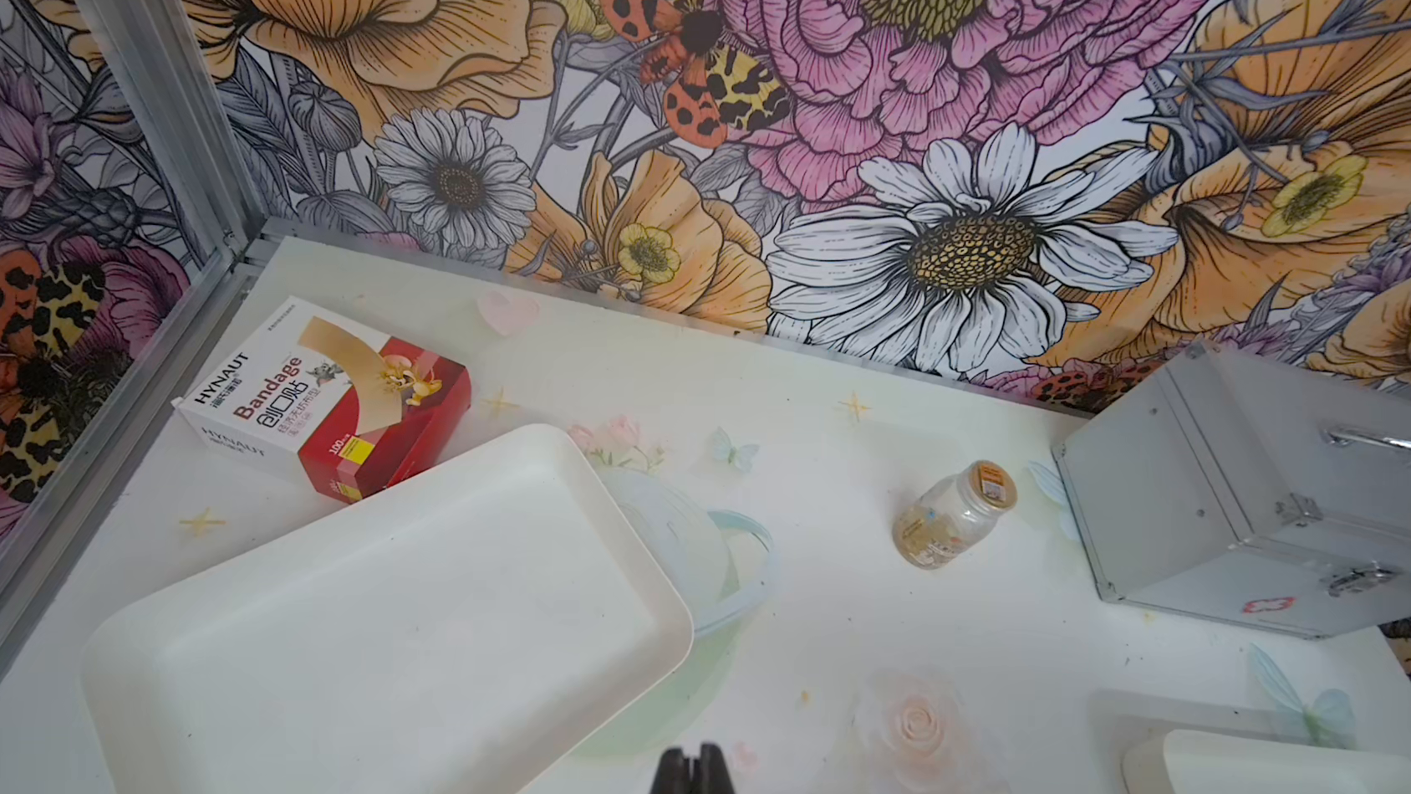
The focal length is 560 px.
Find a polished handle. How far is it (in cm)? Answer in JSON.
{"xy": [1341, 435], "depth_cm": 43.6}
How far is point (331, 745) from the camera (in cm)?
30.7
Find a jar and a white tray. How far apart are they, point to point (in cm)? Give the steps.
Jar: at (950, 519), depth ≈ 43.0 cm
White tray: at (343, 690), depth ≈ 32.2 cm
Gap across the image ≈ 40.5 cm
Depth gap = 43.0 - 32.2 = 10.8 cm
Straight-line distance = √(gap across the image² + depth gap²) = √(40.5² + 10.8²) = 41.9 cm
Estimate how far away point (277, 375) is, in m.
0.365
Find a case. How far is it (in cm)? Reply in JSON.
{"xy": [1279, 502], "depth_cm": 39.0}
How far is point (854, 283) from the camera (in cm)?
54.3
